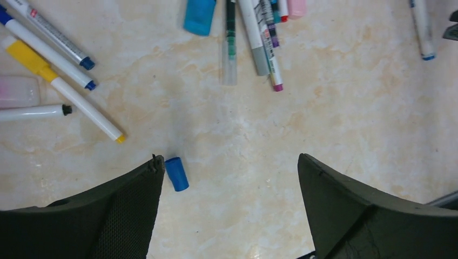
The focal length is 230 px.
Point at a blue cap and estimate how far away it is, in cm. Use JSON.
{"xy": [174, 165], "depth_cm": 22.2}
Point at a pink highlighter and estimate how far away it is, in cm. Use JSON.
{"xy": [300, 10], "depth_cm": 25.8}
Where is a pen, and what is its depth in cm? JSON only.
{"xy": [19, 50], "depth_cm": 17.6}
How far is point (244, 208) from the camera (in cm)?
26.7
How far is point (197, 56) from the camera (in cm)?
23.5
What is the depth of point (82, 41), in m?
0.199
